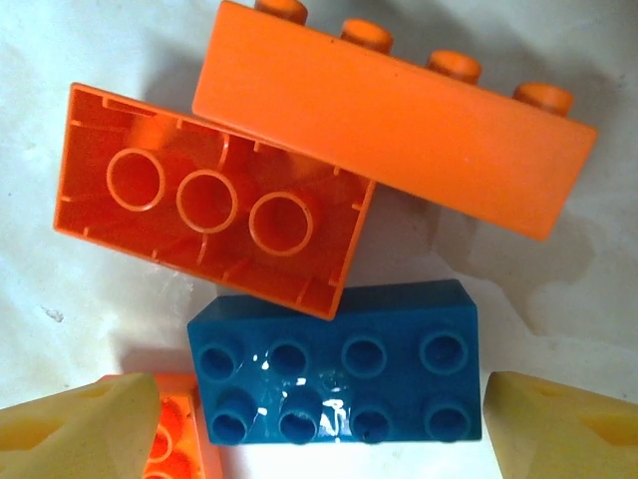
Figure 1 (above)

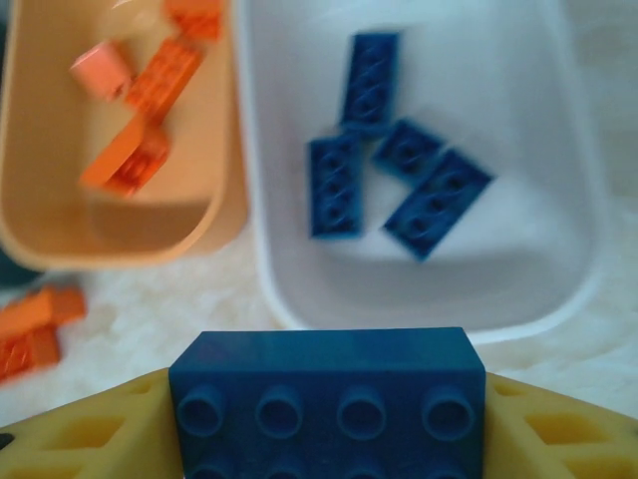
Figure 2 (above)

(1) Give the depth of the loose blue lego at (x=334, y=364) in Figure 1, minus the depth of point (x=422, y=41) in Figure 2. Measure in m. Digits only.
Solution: -0.176
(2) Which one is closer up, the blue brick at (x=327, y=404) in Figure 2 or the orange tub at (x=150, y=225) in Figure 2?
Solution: blue brick
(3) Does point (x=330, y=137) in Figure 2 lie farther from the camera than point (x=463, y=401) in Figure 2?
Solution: Yes
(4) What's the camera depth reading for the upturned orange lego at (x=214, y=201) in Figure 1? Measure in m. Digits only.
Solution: 0.086
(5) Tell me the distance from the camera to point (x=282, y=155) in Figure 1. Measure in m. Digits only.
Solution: 0.089
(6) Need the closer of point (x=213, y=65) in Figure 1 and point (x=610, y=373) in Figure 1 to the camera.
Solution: point (x=213, y=65) in Figure 1
